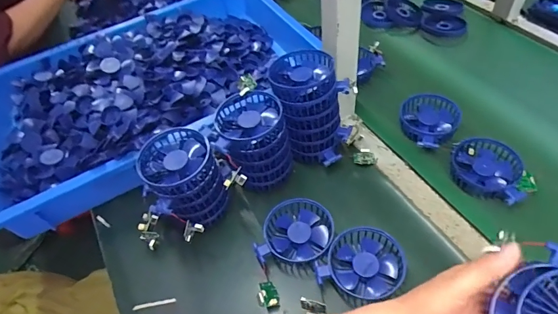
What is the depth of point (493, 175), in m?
0.519
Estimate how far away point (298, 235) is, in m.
0.486
